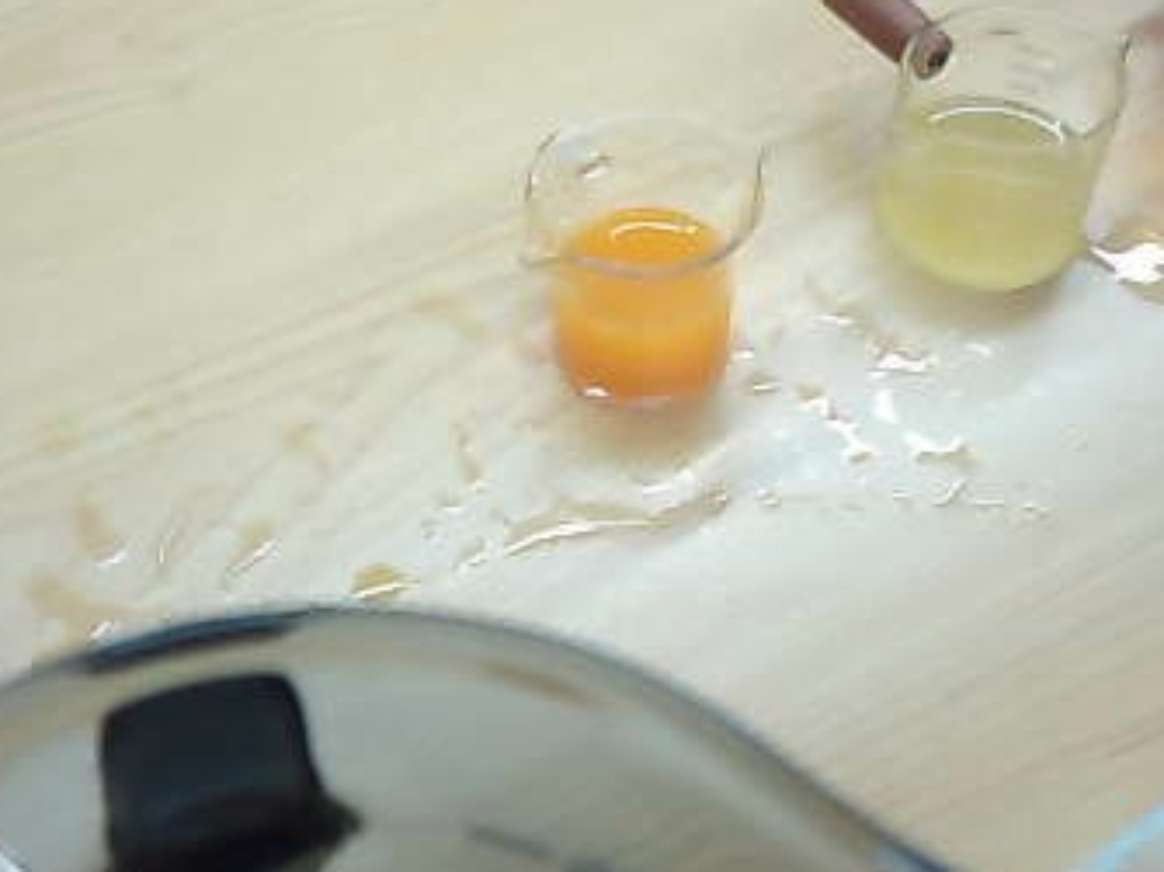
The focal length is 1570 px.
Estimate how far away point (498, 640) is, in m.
0.394
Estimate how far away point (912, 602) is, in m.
0.396
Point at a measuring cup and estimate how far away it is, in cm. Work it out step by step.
Location: (637, 203)
Endpoints: (522, 255), (727, 264)
Size in pixels = √((727 − 522)² + (264 − 255)²) = 205 px
Real size ≈ 5.8 cm
Depth = focal length × real size ÷ size in pixels = 1570 × 5.8 ÷ 205 = 44.4 cm
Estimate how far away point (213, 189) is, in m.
0.495
